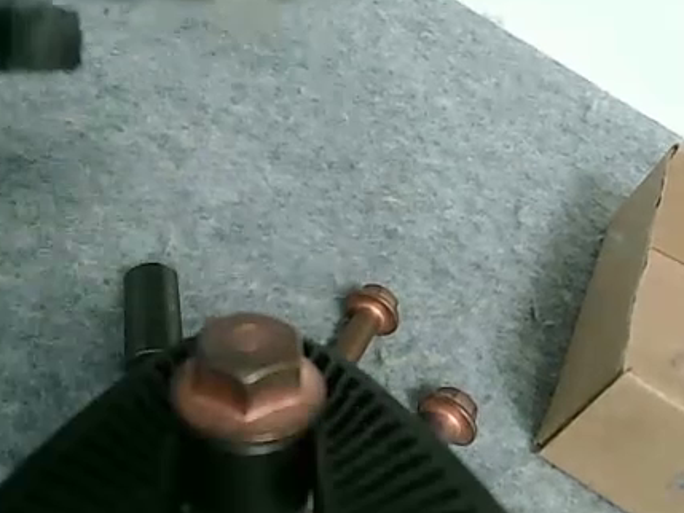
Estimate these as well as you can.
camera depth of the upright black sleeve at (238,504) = 11 centimeters.
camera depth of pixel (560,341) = 29 centimeters.
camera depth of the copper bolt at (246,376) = 10 centimeters.
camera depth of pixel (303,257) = 27 centimeters.
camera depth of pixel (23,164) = 26 centimeters.
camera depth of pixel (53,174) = 26 centimeters.
